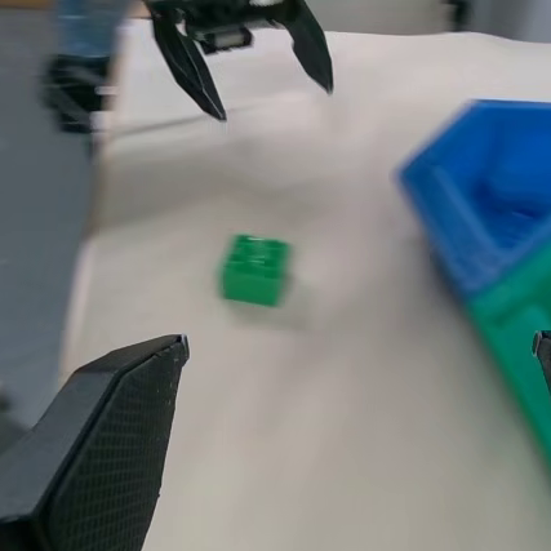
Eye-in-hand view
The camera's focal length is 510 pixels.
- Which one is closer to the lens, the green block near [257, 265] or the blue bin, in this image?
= green block
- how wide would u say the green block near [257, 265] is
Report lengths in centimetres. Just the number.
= 3.2
